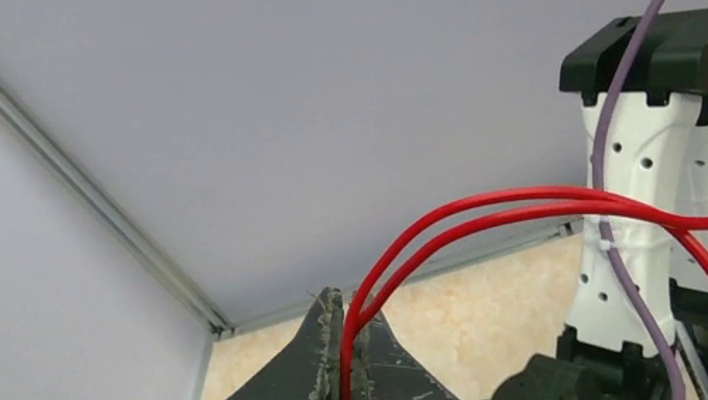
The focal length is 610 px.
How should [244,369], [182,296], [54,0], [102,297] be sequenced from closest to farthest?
[54,0] → [102,297] → [244,369] → [182,296]

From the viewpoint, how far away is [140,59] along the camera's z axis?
816 mm

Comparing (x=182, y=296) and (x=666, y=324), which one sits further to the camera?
(x=182, y=296)

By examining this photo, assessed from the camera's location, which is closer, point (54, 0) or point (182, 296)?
point (54, 0)

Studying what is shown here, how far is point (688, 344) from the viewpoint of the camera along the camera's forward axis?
2.200 feet

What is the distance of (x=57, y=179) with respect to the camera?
92.2 cm

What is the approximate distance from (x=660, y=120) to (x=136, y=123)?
0.707 meters

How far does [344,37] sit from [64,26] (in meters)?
0.364

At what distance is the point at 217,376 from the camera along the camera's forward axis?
1.011 meters

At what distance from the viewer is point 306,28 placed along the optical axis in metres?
0.781

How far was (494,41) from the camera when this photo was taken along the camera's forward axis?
0.783 meters

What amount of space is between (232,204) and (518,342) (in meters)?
0.481

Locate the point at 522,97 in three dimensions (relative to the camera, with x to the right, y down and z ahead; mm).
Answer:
(227, -137, 831)

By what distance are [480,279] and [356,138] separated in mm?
277

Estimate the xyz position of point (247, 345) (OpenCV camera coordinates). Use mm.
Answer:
(-183, 251, 1035)

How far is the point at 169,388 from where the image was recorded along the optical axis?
0.982m

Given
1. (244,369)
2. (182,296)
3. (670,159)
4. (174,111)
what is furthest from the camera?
(182,296)

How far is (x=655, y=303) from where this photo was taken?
1.351 feet

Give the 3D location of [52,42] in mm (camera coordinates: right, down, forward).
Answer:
(-398, -207, 806)

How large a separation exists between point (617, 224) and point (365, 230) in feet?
1.962

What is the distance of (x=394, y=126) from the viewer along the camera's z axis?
86.7 cm

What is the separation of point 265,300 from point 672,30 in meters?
0.838

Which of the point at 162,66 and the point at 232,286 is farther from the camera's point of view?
the point at 232,286
